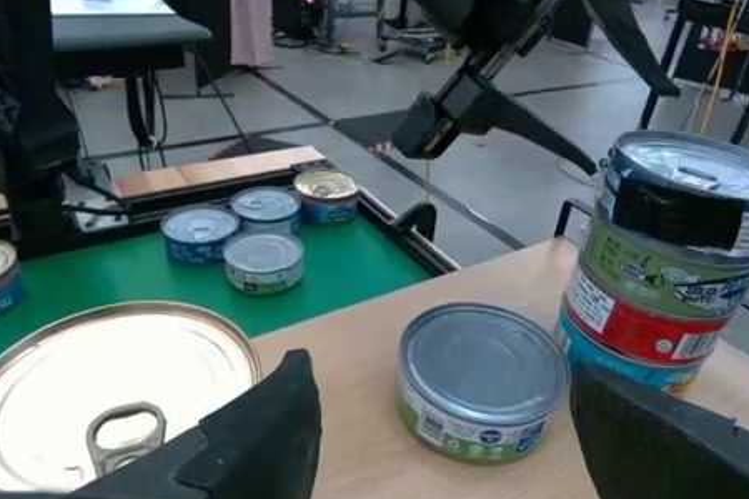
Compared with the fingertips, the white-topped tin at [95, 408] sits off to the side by 4.1 inches left.
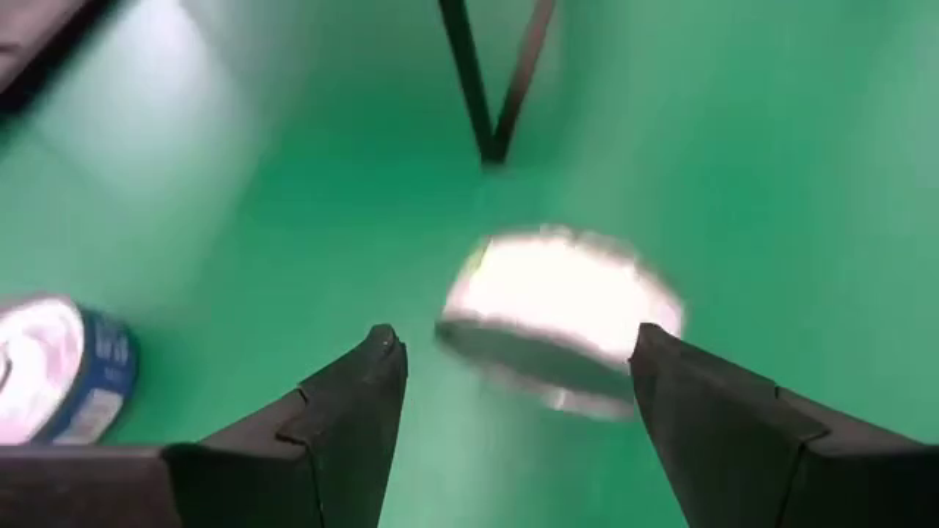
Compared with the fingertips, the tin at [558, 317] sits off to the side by 0.6 inches right.
